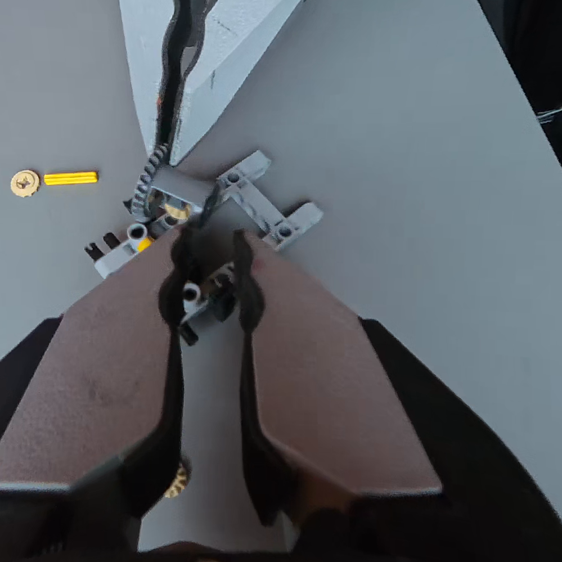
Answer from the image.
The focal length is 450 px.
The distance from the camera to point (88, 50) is 210 mm.
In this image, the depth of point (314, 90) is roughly 215 mm.
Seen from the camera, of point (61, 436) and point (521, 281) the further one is point (521, 281).
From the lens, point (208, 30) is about 132 mm away.
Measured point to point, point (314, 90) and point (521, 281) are 120 mm apart.
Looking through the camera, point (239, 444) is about 169 mm away.
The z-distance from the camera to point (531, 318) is 194 mm.
